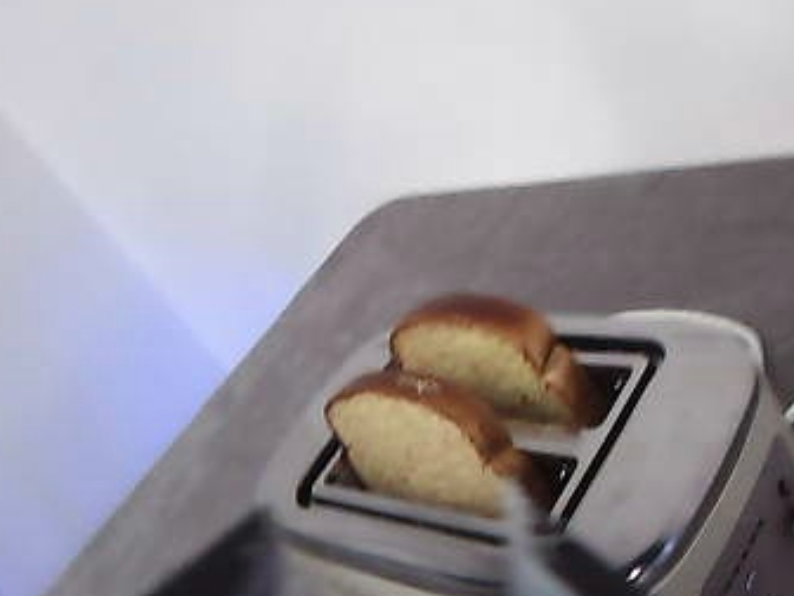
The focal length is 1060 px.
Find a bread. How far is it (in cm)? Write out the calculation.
Position in the image: (492, 346)
Endpoints: (410, 314), (598, 395)
Size in pixels = √((598 - 410)² + (395 - 314)²) = 205 px
Actual size ≈ 9.9 cm
Depth = focal length · actual size / size in pixels = 1060 · 9.9 / 205 = 51.2 cm
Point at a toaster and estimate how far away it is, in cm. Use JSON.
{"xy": [688, 488], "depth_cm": 40.5}
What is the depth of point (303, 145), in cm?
125.9
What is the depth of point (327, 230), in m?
1.369
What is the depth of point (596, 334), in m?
0.494
